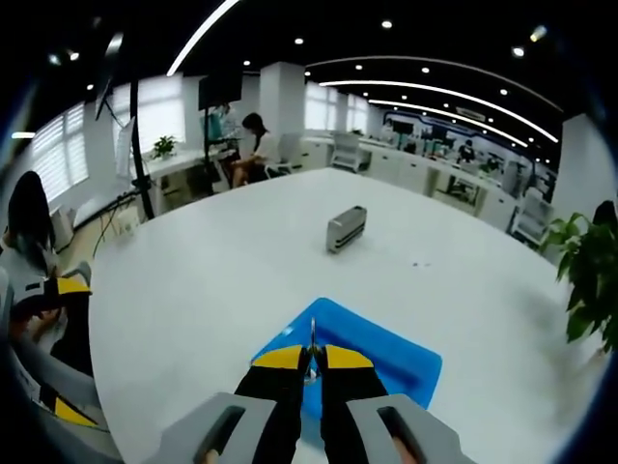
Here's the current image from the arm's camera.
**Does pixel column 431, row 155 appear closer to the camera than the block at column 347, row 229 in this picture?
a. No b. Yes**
a

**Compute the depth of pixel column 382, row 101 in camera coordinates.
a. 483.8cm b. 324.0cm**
a

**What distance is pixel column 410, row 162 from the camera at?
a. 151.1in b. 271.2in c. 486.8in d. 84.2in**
d

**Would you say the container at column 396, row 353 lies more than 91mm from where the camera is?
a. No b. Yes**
b

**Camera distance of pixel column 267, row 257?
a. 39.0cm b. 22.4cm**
a

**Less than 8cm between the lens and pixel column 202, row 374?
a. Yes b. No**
b

